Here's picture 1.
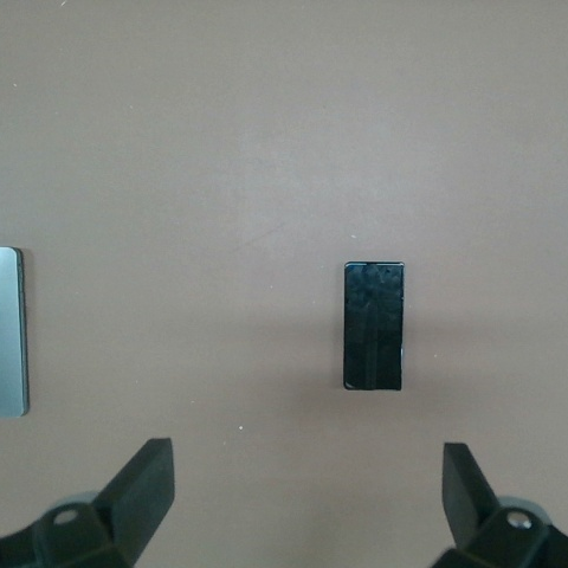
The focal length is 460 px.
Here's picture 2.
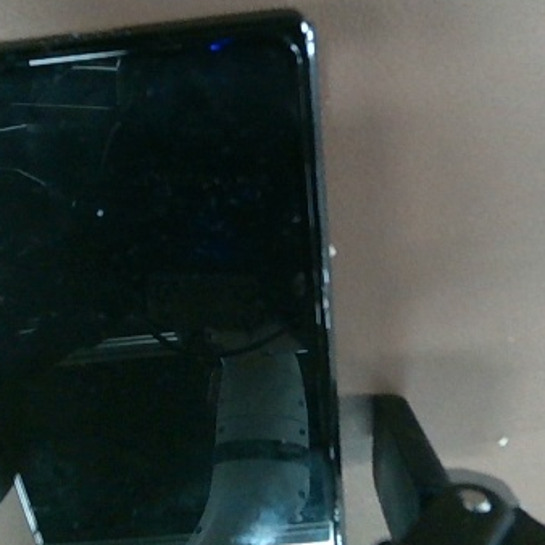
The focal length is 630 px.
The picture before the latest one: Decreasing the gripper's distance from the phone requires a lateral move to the right.
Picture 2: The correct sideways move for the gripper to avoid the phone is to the right.
